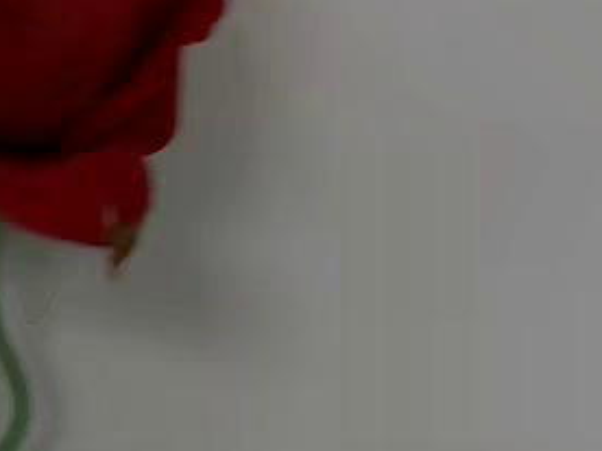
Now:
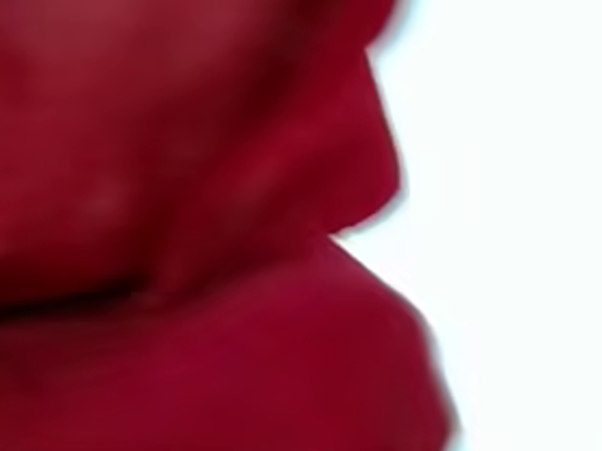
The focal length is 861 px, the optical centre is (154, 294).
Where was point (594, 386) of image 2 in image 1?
out of view
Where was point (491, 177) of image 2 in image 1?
out of view
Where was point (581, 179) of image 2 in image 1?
out of view
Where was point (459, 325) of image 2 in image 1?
out of view
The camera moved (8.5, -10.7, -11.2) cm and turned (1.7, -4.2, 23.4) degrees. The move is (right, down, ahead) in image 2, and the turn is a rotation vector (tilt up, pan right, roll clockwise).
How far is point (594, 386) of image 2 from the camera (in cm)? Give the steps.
In image 1: out of view, so can't triangulate
Depth by eye ≈ 27.5 cm
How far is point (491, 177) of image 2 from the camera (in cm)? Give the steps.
In image 1: out of view, so can't triangulate
Depth by eye ≈ 26.6 cm
